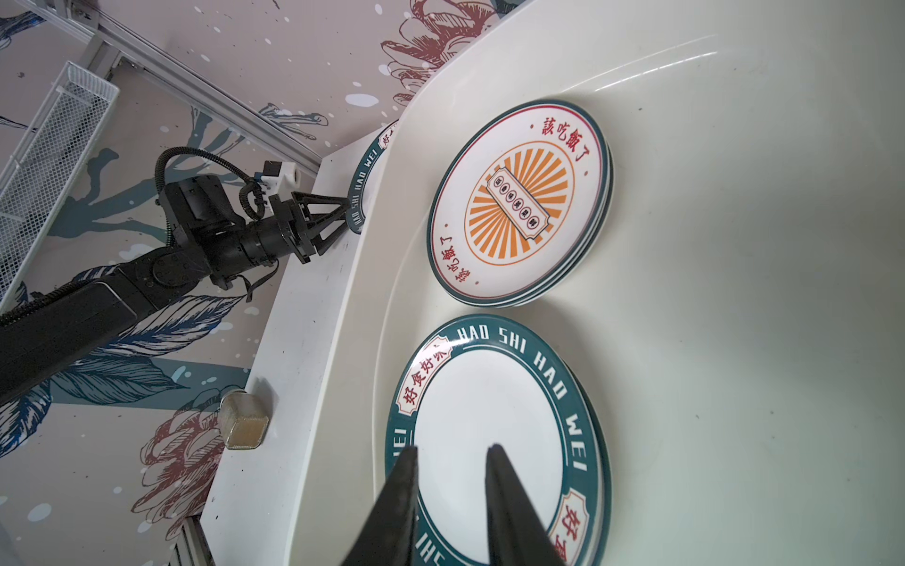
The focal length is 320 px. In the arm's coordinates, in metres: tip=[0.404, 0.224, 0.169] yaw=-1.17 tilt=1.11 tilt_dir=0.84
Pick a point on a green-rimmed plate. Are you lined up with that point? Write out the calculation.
Green-rimmed plate: at (488, 387)
Going straight down, the gripper lands at: (594, 461)
Gap right in the picture ≈ -0.077 m
Gap up in the picture ≈ 0.047 m
Picture right, in the arm's axes = (cos(yaw), sin(yaw)) = (cos(-1.17), sin(-1.17)) = (0.390, -0.921)
Picture up, in the arm's axes = (-sin(yaw), cos(yaw)) = (0.921, 0.390)
Move = gap right × picture right + gap up × picture up = -0.077 × (0.390, -0.921) + 0.047 × (0.921, 0.390) = (0.013, 0.089) m
Goal = tip + move = (0.404, 0.224) + (0.013, 0.089) = (0.417, 0.313) m
Distance to move = √(0.013² + 0.089²) = 0.090 m
Lined up (within 0.02 m)? 0.090 ≥ 0.02, so no
